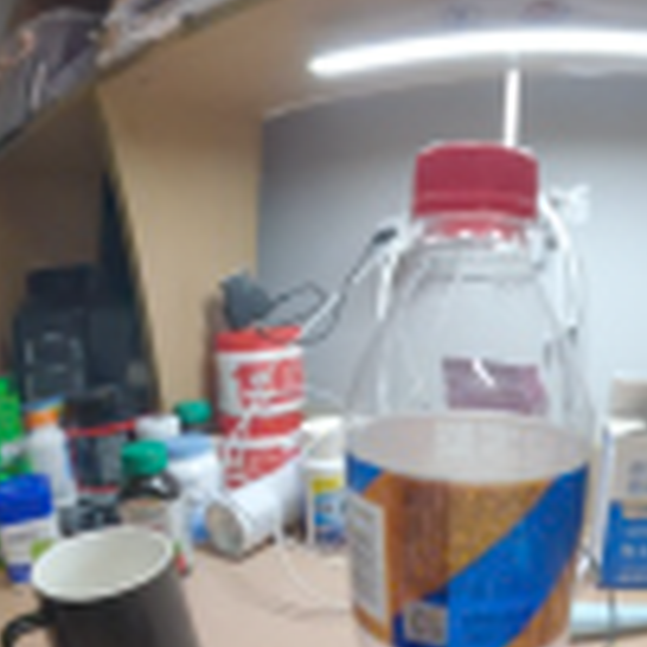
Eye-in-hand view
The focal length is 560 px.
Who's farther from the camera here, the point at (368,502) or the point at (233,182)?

It would be the point at (233,182).

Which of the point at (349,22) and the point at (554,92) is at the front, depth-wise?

The point at (349,22), by the look of it.

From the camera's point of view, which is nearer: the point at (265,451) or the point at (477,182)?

It's the point at (477,182).

